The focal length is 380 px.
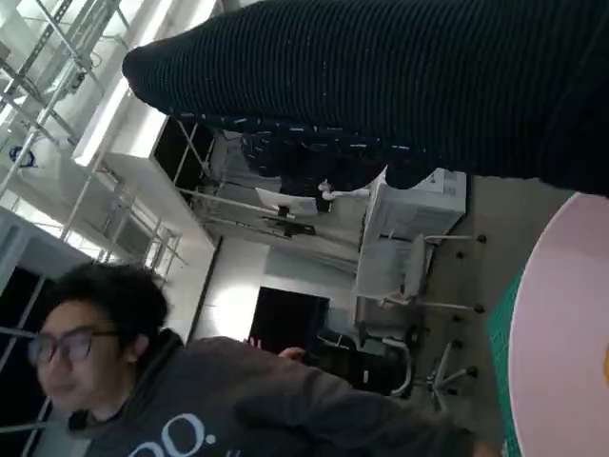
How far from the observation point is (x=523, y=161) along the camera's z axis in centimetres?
6.4

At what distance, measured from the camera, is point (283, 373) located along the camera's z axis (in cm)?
57.9

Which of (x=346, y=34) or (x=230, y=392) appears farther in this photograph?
(x=230, y=392)

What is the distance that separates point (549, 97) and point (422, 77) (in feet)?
0.06

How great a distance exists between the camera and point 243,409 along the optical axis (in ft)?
1.74

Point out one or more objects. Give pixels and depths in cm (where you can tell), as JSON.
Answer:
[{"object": "person", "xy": [190, 400], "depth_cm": 54.3}, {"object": "bowl", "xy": [561, 334]}, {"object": "glove", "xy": [380, 76], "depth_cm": 6.8}]

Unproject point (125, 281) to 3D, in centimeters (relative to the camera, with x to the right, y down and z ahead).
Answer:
(-28.3, 8.6, 60.5)

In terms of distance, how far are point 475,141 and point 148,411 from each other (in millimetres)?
602

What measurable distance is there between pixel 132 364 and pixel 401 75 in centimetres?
63.3

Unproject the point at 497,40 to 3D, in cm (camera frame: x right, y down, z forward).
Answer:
(3.0, -2.9, 6.0)

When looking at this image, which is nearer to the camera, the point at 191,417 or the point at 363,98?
the point at 363,98

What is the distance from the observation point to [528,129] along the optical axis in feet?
0.20

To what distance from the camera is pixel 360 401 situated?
0.55m

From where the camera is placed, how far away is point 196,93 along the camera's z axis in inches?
3.29

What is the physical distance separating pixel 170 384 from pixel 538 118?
60.3 centimetres

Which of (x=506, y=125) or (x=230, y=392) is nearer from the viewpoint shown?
(x=506, y=125)

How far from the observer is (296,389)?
55.2cm

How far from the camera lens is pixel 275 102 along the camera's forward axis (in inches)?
3.03
